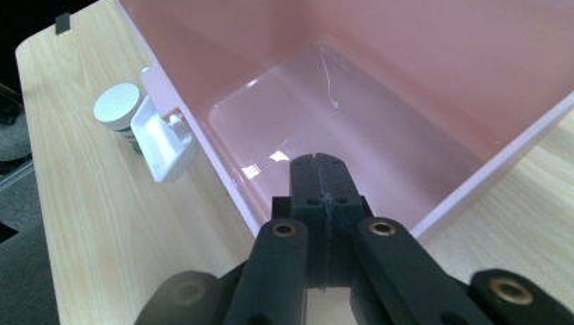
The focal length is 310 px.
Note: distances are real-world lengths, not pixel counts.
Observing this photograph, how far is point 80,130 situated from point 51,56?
0.543 feet

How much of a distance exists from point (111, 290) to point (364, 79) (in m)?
0.265

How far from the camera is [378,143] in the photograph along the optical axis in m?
0.238

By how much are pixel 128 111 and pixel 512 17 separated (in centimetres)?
25.9

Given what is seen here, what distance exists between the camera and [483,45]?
0.182 m

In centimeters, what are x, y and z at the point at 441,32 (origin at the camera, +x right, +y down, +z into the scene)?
(10.2, -8.6, 20.0)

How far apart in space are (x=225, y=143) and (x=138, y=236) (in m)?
0.103

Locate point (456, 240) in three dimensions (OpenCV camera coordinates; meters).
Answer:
(0.111, 0.051, 0.199)

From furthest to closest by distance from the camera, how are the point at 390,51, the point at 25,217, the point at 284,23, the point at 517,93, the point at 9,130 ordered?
1. the point at 9,130
2. the point at 25,217
3. the point at 284,23
4. the point at 390,51
5. the point at 517,93

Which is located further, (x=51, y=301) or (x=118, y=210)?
(x=51, y=301)

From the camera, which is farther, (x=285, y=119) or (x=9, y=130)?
(x=9, y=130)

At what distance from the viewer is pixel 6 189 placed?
122.0 cm

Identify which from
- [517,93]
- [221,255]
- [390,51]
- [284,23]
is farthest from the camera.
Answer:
[284,23]

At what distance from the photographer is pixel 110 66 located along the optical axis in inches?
14.31

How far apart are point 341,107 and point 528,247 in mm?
162

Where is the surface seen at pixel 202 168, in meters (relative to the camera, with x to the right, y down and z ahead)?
(-0.072, 0.005, 0.263)

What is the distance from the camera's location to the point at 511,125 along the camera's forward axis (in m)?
0.194

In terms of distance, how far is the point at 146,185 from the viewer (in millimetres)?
266

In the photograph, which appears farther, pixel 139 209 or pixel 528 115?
pixel 139 209

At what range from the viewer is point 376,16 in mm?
237

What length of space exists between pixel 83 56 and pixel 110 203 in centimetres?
23.4

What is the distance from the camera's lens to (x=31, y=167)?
4.106 ft

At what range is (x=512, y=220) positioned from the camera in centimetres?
19.8
